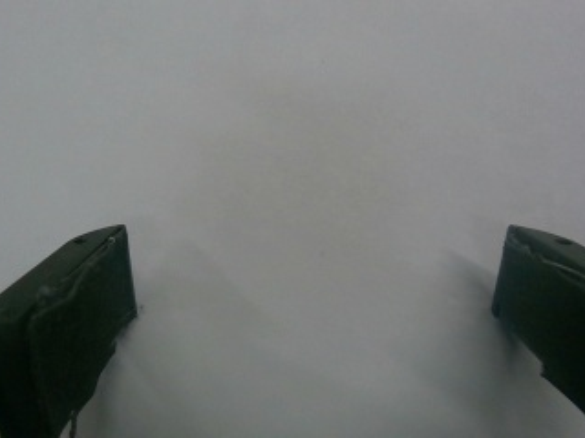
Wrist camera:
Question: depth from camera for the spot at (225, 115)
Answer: 5.0 inches

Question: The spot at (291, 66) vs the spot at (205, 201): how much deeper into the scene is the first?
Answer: 1.0 inches

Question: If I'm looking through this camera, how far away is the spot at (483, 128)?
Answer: 5.1 inches

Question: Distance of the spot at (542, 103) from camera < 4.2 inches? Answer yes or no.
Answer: no

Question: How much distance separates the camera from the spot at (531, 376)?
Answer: 3.8 inches

